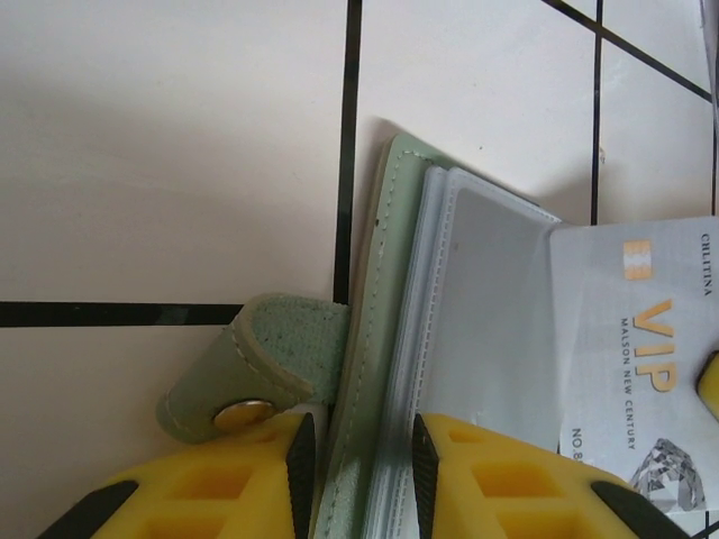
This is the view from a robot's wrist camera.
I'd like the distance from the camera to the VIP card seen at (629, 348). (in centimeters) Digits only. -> 12.9
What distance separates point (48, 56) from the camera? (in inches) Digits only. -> 2.8
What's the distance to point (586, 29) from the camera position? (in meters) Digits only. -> 0.152
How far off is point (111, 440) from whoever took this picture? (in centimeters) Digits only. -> 7.6
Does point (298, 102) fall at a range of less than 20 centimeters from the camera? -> yes
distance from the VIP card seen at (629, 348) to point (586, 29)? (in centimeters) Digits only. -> 10.8
